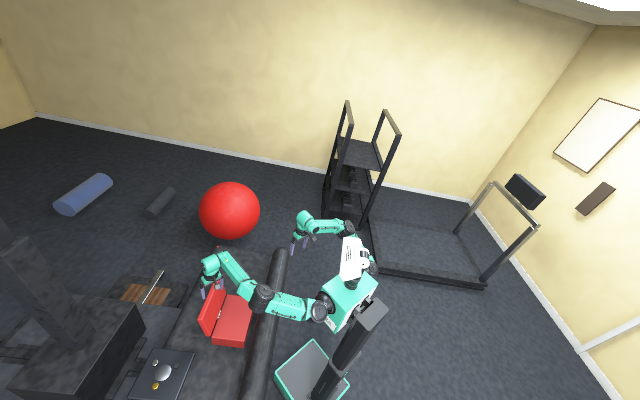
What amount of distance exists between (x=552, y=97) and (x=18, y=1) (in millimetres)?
7529

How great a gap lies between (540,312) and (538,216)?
129.1 centimetres

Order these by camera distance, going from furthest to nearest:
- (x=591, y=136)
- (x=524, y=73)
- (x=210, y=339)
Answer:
1. (x=524, y=73)
2. (x=591, y=136)
3. (x=210, y=339)

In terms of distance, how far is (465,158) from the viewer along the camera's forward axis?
14.528 feet

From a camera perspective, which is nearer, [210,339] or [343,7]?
[210,339]

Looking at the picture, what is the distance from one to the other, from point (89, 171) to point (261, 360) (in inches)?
151.03

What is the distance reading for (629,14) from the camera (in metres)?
2.47

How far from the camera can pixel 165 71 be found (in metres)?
3.74

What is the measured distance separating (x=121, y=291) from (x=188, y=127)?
2.93 m

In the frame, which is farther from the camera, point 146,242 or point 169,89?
point 169,89

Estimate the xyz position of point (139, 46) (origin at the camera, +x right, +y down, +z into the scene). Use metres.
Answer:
(-2.593, -2.205, 3.558)

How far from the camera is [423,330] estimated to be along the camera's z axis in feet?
8.53

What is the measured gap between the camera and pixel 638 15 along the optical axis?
7.966 feet

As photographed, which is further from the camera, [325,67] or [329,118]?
[329,118]

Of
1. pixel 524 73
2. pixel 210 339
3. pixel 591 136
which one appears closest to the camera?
pixel 210 339

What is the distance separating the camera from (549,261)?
3.26 m

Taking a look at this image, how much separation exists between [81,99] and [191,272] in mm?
3793

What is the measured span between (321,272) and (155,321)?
64.49 inches

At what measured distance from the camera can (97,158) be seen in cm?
369.1

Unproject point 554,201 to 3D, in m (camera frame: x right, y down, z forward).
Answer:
(3.166, 0.020, 3.343)

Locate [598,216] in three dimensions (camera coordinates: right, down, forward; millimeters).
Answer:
(3184, 189, 2831)

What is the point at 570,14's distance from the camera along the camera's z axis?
3.07 metres

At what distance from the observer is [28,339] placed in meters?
1.82
